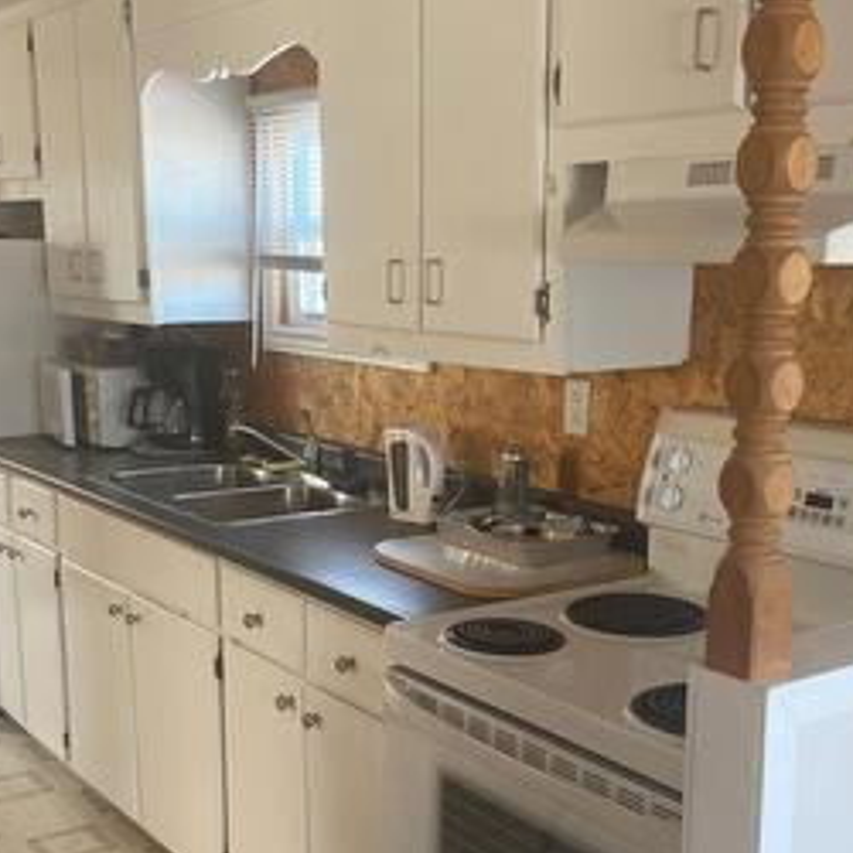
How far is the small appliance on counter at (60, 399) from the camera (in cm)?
410.2
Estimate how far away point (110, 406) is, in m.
3.99
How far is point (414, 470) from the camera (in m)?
2.95
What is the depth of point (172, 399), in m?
4.05
